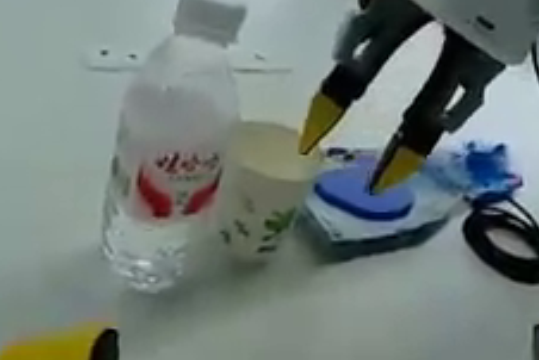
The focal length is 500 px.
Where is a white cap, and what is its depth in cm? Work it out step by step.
Position in the image: (208, 15)
Opposite edges: (177, 3), (242, 20)
Span in the image = sqrt((242 - 177)**2 + (20 - 3)**2) = 67 px
Real span ~ 3.1 cm
Distance = focal length * real span / span in the image = 500 * 3.1 / 67 = 23.1 cm
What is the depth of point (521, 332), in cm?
36.0
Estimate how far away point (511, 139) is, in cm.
80.8
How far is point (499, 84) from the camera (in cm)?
117.1
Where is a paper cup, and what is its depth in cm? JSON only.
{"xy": [268, 182], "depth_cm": 29.3}
